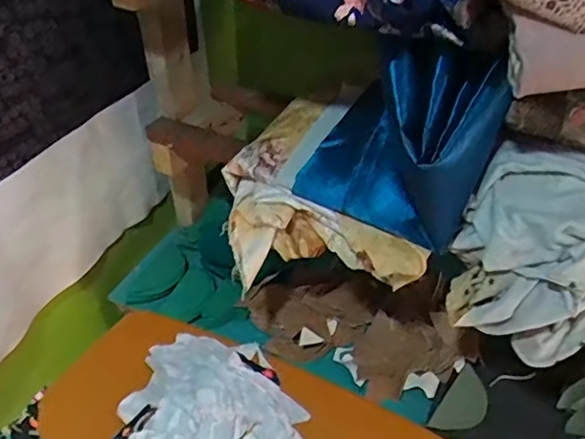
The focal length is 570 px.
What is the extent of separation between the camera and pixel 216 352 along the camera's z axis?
67.6 centimetres

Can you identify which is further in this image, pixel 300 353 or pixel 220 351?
pixel 300 353

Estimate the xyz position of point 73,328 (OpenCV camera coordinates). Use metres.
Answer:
(-0.362, 0.180, 0.931)

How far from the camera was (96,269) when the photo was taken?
961 millimetres

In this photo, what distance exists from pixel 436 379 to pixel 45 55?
65.4 cm

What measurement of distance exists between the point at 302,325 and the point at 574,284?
15.24 inches

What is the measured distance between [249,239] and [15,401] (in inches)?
19.77

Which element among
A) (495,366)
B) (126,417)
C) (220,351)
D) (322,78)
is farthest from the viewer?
(322,78)

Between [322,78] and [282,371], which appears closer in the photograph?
[282,371]

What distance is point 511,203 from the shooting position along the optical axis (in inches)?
21.64

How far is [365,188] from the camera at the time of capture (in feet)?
2.00

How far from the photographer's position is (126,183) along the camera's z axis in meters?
0.91

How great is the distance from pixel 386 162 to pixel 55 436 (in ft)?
1.51

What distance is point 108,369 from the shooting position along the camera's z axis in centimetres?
66.3

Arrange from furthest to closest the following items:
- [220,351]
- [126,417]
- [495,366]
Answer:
[495,366] > [220,351] > [126,417]

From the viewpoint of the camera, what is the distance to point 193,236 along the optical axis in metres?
0.96

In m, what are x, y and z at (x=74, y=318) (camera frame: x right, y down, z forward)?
(-0.360, 0.163, 0.934)

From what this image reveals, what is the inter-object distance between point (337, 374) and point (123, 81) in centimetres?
51.9

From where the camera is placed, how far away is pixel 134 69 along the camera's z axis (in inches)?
32.43

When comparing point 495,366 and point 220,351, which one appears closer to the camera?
point 220,351

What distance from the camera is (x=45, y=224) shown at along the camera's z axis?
79.2 centimetres

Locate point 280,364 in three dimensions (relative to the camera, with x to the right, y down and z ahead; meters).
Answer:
(-0.015, 0.170, 0.669)

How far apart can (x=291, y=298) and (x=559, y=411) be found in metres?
0.38
